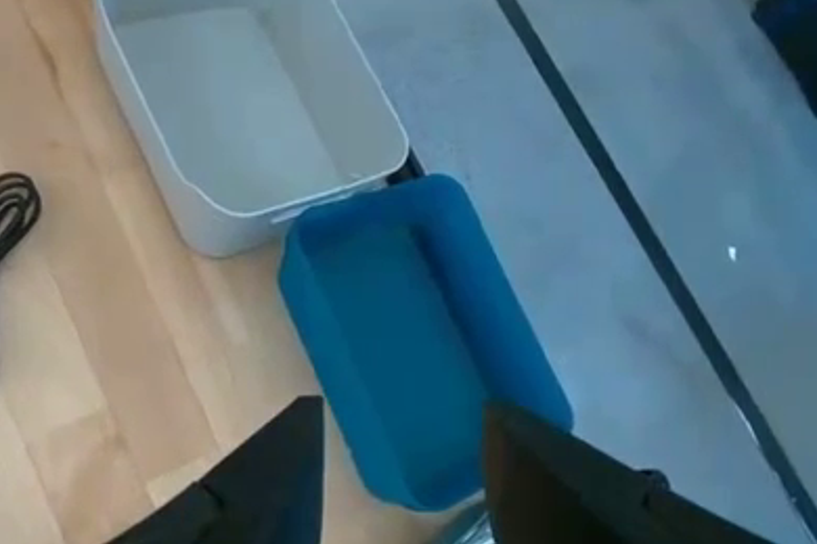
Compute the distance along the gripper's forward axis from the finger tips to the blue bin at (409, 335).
About 33.4cm.

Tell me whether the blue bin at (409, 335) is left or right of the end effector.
Right, I think.

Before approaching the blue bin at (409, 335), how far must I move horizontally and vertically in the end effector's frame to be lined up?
You'd move 3.4cm right and 12.4cm down.

